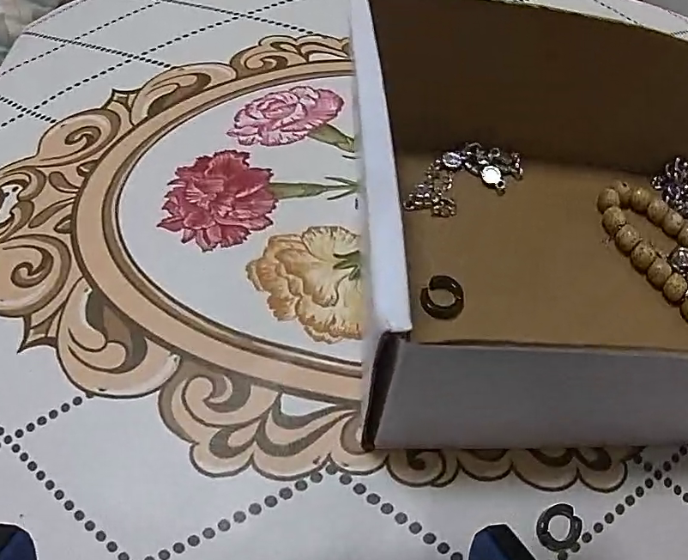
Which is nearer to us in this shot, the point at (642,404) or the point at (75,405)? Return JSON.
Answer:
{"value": "point at (642,404)"}
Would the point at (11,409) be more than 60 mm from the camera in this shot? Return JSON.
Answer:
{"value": true}
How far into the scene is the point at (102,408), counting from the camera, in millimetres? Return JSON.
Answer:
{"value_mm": 146}
